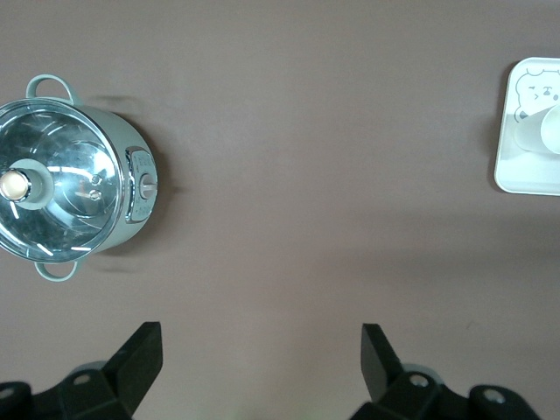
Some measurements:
Q1. How far is the counter near (306, 157) from me, looking through this camera? (in centimetres)
A1. 59.6

Q2. Tell me the distance from the camera to the point at (517, 324). (in centimetres)
A2. 61.6

Q3. Work out how far the pot near (70, 175) is from the camera's viewpoint. (in centimetres)
A3. 54.7

Q4. How far away from the viewer does the point at (381, 55) sit? (in centimetres)
A4. 56.6

Q5. Give the depth of the point at (337, 94) relative to the camera. (in centimetres)
A5. 57.8

